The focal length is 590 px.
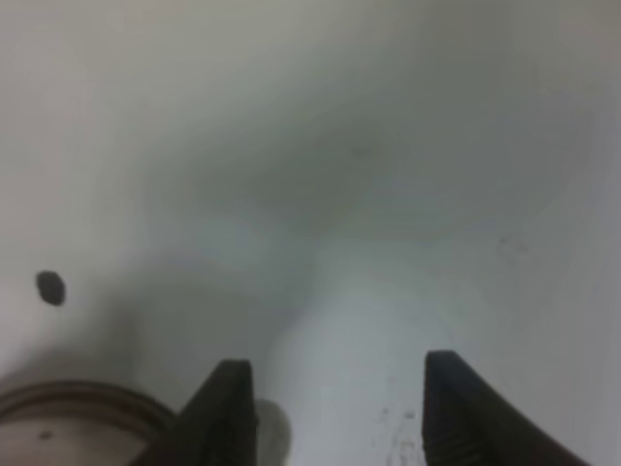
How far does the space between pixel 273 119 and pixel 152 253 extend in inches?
2.29

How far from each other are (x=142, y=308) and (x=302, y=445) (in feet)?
0.23

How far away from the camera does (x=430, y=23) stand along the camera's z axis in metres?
0.21

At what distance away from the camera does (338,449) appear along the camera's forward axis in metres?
0.21

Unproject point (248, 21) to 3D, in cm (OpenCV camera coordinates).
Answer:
(-2.1, -6.8, 19.2)

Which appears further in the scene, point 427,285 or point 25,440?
point 427,285

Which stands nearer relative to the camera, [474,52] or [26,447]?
[26,447]

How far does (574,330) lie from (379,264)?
82 millimetres

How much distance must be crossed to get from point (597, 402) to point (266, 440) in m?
0.13

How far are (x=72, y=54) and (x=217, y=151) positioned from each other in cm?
5.1

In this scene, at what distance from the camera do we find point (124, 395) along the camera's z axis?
0.617 ft

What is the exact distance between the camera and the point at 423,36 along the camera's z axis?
0.676ft

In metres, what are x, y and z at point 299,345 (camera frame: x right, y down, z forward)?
(-0.005, 0.038, 0.201)

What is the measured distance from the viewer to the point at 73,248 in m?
0.18

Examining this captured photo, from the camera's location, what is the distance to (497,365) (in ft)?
0.72

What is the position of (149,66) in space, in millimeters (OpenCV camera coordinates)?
(-51, -52, 185)

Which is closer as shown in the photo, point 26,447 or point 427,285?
point 26,447

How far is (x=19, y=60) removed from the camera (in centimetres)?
17.6

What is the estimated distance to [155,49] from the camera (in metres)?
0.18

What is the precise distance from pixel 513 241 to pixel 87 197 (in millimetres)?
148

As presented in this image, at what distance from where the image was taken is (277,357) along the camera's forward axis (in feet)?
0.65
